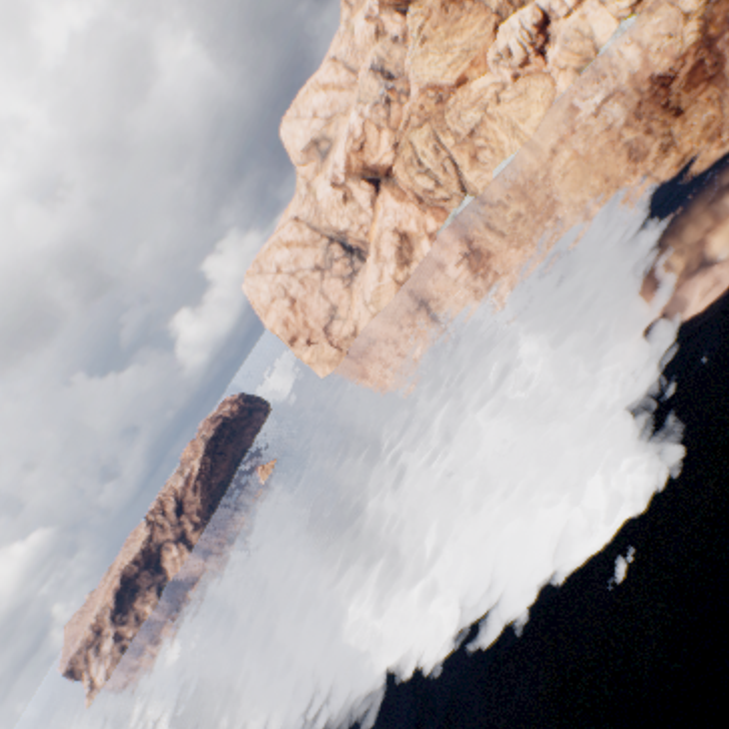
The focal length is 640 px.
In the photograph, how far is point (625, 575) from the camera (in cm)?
3463

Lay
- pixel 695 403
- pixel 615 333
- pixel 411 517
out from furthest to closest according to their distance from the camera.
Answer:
1. pixel 411 517
2. pixel 615 333
3. pixel 695 403

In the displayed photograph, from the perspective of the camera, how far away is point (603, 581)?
35.8 metres

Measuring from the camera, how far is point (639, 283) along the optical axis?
53642mm

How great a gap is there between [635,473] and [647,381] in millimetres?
7990

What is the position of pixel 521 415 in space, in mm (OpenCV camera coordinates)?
(14328, 4805, 57152)

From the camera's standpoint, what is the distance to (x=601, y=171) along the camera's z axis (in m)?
76.9

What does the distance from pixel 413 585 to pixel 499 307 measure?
37.7m

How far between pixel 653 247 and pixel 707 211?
5013mm

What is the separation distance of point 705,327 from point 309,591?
54.6 meters

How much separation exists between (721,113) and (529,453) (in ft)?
117

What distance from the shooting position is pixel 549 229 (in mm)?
80291

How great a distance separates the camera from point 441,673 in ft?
143

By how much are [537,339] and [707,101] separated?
27.1 meters

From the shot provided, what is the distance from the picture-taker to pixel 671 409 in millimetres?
40264

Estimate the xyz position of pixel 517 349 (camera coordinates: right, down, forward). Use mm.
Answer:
(16103, -1259, 66809)

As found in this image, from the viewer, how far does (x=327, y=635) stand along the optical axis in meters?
64.3

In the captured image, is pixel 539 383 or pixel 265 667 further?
pixel 265 667

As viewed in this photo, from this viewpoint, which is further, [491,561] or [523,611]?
[491,561]

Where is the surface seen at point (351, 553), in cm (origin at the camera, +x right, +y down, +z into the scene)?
(-136, 2219, 7231)

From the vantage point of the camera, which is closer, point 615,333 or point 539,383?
point 615,333

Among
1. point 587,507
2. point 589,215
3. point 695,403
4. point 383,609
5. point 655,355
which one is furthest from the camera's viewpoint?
point 589,215

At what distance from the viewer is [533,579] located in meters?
41.4
